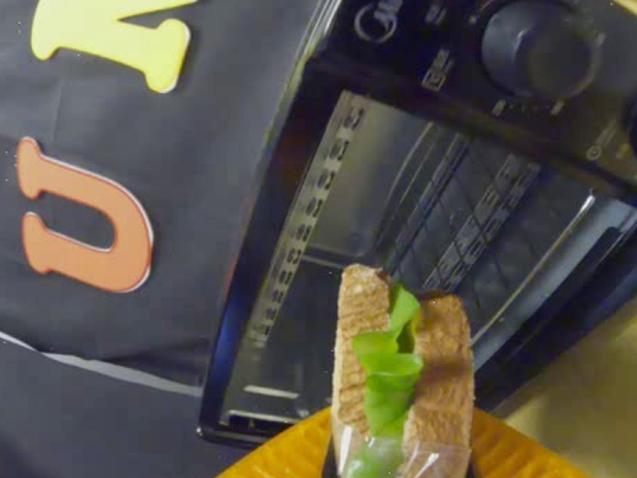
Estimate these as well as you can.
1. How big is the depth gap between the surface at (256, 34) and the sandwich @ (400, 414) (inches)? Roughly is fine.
16 inches.
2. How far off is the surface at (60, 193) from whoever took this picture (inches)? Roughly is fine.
28 inches.
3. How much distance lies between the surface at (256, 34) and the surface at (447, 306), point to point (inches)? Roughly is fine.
20 inches.
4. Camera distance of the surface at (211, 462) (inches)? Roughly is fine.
27 inches.
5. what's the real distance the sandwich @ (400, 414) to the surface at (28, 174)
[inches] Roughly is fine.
32 inches.
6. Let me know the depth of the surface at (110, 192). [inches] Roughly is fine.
28 inches.
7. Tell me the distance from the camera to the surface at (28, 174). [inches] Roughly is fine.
27 inches.
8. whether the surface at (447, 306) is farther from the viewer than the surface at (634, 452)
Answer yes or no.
No.
